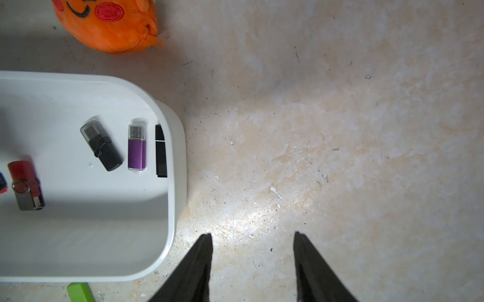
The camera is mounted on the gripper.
<question>What's the approach distance from the fingertips to the purple drive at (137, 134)? Roughly is fine.</question>
<answer>About 115 mm.</answer>
<question>how much do we translate the arm in the plane perpendicular to the gripper's axis to target the purple drive
Roughly is fine.</question>
<answer>Left 126 mm; up 15 mm.</answer>
